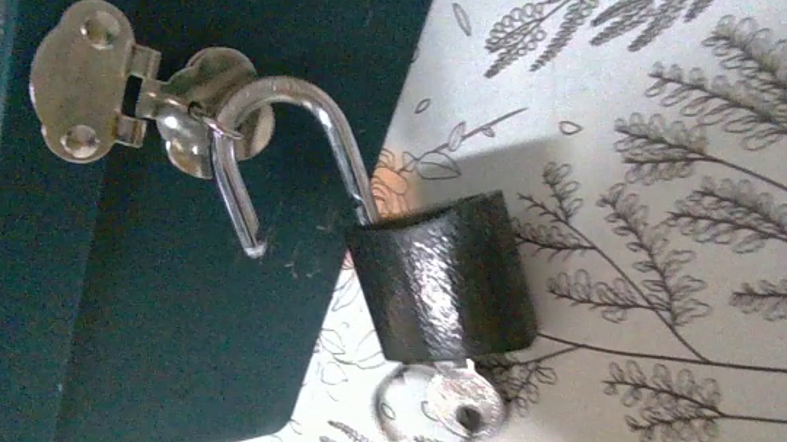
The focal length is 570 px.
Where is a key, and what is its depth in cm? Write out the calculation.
Pixel: (449, 409)
Endpoints: (434, 372), (494, 432)
Size in the image = sqrt((494 - 434)^2 + (432 - 372)^2) = 85 px
True size ≈ 1.8 cm
Depth = focal length * true size / size in the image = 570 * 1.8 / 85 = 12.1 cm
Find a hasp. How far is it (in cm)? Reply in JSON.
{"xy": [99, 83], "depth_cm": 8.3}
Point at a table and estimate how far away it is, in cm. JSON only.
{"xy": [719, 237], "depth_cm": 8.9}
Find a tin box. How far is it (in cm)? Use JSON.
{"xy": [137, 355], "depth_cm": 11.2}
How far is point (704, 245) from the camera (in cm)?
9.0
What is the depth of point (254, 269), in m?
0.12
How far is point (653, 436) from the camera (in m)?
0.10
